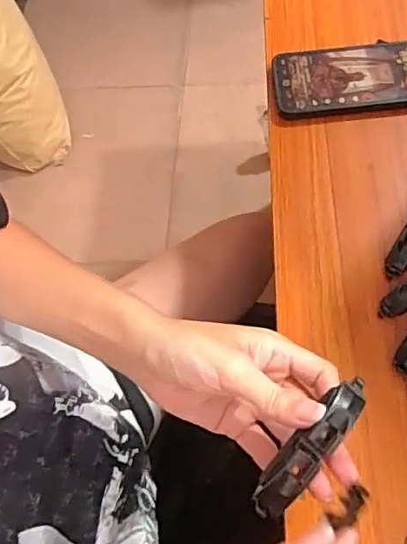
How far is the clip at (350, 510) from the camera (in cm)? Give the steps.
Endpoints: (366, 488), (332, 528)
Actual span: about 2.4 cm
Apparent span = sqrt((366 - 332)^2 + (528 - 488)^2) = 52 px
Focal length: about 520 px
Distance = focal length * actual span / apparent span = 520 * 2.4 / 52 = 24.0 cm
